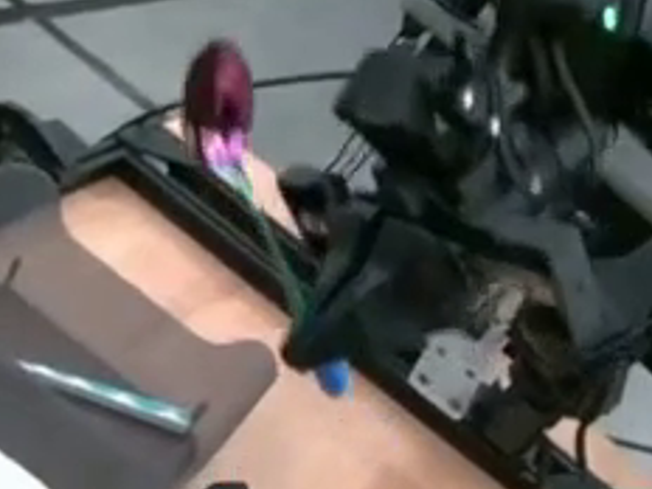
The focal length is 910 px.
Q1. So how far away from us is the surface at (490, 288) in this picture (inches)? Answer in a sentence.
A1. The distance from the camera to the surface at (490, 288) is 15.9 inches.

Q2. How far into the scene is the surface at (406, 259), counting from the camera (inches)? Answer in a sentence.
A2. Measured from the camera, the surface at (406, 259) is 15.4 inches away.

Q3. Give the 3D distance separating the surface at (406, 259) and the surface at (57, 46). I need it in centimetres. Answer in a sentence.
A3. The distance of the surface at (406, 259) from the surface at (57, 46) is about 252.1 centimetres.

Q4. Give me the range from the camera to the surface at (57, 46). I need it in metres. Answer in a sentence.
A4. The surface at (57, 46) sits 2.707 metres from the camera.

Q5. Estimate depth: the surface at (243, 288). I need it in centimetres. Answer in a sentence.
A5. The z-distance from the camera to the surface at (243, 288) is 69.6 centimetres.

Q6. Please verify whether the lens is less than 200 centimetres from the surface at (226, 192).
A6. yep

